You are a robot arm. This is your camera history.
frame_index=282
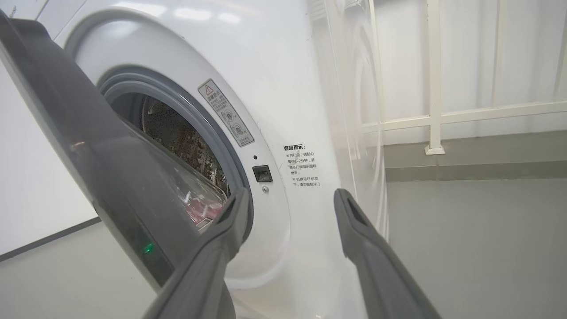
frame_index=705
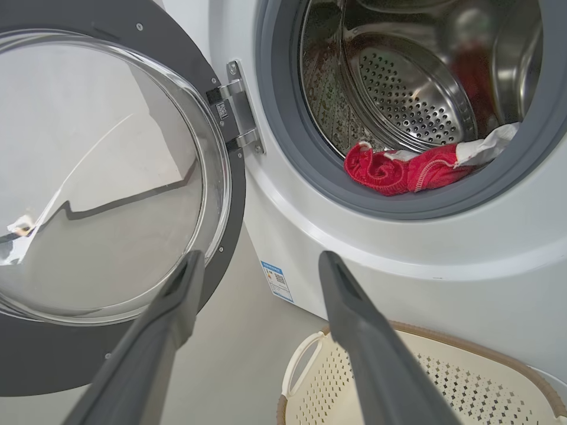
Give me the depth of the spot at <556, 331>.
about 316 mm

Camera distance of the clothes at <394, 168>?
about 438 mm

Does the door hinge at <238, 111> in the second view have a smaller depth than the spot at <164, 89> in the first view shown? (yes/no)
no

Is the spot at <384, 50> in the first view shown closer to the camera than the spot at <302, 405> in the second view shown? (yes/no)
no

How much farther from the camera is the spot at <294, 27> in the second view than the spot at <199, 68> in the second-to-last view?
174 mm

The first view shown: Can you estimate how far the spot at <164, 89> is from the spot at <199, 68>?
about 66 mm

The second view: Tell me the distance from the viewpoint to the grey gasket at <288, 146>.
about 454 mm

